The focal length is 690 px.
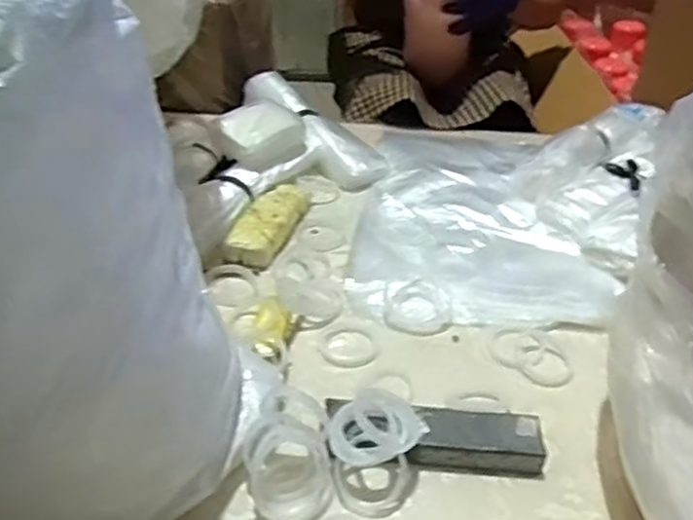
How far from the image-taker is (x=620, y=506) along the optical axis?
561mm

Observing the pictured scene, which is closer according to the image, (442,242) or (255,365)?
(255,365)

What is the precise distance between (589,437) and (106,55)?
20.17 inches

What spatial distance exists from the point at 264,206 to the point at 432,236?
0.704 ft

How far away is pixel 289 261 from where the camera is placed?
0.824 metres

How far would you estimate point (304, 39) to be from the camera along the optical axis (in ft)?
8.520

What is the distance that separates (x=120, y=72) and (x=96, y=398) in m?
0.186

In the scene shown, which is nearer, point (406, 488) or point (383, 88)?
point (406, 488)

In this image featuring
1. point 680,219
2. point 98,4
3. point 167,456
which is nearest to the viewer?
point 98,4

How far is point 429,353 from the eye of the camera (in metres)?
0.707

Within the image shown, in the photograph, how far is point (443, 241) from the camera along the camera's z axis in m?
0.829

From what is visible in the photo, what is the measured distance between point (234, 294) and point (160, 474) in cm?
30.4

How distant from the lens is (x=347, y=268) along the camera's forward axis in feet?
2.632

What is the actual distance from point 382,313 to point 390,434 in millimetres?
203

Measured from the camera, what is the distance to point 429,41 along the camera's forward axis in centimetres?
124.3

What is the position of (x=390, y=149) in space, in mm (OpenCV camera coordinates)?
(65, -163, 1012)

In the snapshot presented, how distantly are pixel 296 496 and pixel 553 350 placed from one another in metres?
0.314

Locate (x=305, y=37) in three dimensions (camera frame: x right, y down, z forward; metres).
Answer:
(-0.154, -0.834, 2.593)

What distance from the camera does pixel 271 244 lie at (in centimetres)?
82.1

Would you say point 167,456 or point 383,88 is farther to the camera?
point 383,88

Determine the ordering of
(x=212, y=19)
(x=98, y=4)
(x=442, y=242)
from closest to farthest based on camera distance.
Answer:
(x=98, y=4), (x=442, y=242), (x=212, y=19)

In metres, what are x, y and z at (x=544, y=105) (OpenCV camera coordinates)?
(0.620, -0.483, 2.128)

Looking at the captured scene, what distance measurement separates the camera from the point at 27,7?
27.4cm
